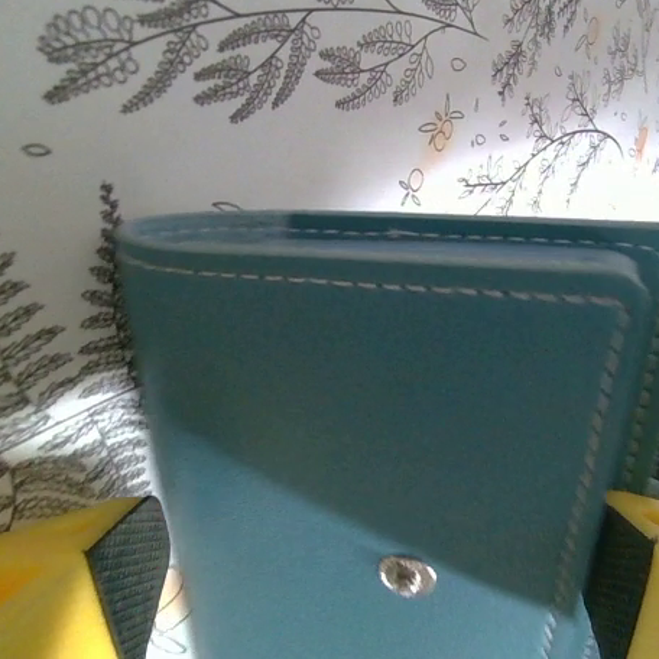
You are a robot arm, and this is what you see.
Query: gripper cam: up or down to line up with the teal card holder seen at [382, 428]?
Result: Up
